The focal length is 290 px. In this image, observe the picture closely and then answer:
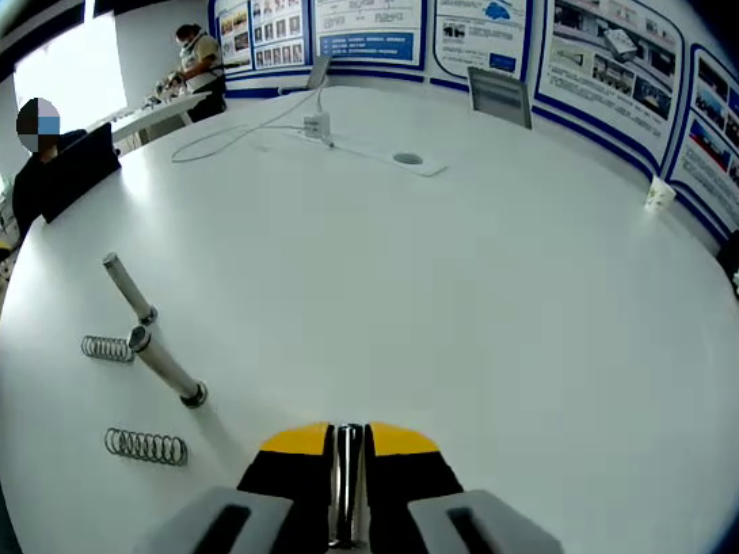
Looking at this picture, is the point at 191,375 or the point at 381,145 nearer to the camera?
the point at 191,375

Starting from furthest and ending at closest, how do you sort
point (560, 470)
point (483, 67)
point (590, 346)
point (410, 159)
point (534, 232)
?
point (483, 67), point (410, 159), point (534, 232), point (590, 346), point (560, 470)

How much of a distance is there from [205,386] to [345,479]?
0.092 metres

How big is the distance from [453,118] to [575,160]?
0.322 m

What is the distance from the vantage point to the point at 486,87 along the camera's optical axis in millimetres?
995

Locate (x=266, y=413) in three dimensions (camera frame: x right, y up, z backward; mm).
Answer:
(-51, -68, -124)

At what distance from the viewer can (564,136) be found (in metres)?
1.368

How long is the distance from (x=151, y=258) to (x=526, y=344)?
1.012 feet

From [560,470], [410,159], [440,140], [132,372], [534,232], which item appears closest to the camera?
[560,470]

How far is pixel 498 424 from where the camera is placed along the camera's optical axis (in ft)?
0.406

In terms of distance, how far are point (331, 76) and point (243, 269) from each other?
9.223 feet

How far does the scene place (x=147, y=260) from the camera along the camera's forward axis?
0.666ft

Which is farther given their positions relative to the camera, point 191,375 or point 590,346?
point 590,346

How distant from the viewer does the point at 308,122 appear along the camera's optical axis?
0.395m

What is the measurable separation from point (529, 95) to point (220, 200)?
6.461ft

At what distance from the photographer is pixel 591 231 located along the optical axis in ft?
0.896

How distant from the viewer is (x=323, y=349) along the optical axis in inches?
6.05

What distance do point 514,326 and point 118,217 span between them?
45.1cm

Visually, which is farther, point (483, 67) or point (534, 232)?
point (483, 67)

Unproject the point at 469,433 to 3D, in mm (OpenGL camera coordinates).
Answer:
(51, -77, -121)

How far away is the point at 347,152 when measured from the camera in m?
0.370

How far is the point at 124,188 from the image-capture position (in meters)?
0.333

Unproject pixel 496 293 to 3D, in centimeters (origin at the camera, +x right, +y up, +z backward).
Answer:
(9.1, -1.1, -19.0)
